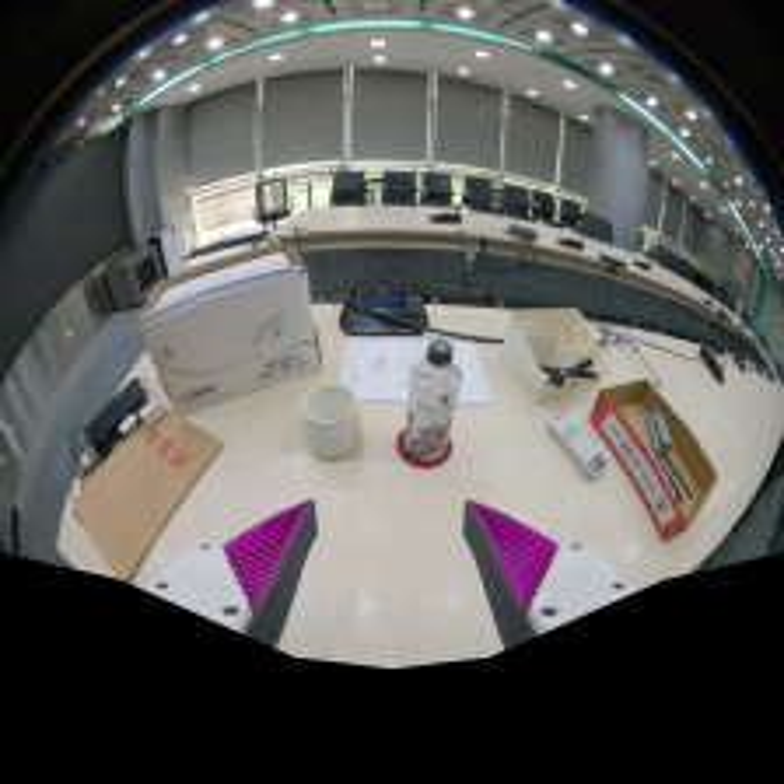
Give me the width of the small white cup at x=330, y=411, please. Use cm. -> 7.5 centimeters.
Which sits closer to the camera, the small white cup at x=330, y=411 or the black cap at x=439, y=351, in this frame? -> The black cap.
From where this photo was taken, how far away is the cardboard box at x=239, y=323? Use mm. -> 457 millimeters.
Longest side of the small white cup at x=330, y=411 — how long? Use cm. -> 10.9 centimeters.
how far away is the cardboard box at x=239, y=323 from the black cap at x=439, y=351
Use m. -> 0.335 meters.
